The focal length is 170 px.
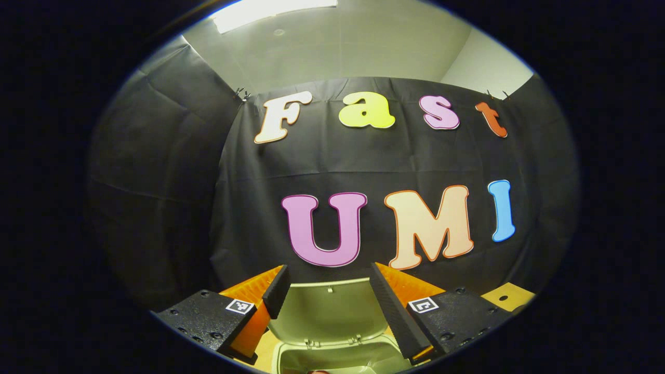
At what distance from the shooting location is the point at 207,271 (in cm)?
47.4

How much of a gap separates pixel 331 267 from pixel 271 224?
288mm

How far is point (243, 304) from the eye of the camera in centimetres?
6.2

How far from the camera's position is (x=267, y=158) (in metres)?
0.630

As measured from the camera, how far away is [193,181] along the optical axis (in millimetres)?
471

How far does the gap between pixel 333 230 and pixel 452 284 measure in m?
0.548

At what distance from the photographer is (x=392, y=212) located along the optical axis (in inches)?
19.81

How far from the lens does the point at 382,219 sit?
0.508m

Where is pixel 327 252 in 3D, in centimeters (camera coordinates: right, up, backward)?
(-1.8, -24.2, -53.3)

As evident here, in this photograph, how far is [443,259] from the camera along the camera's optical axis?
440mm

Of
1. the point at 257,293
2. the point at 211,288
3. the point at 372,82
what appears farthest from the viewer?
the point at 372,82

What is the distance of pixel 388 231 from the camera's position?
498 millimetres

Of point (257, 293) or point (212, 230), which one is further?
point (212, 230)

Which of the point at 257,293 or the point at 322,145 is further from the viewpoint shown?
the point at 322,145

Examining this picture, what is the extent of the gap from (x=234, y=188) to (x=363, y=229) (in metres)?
0.569

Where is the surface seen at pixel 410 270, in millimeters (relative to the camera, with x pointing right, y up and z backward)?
(270, -317, -464)

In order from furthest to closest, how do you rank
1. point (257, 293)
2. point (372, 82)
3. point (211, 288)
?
point (372, 82), point (211, 288), point (257, 293)

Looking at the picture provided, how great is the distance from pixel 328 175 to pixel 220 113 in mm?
635

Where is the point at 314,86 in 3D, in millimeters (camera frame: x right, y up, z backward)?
(-92, 593, -683)

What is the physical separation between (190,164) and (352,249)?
0.686 metres

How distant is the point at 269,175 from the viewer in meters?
0.620

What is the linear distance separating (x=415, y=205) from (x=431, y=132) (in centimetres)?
35.1
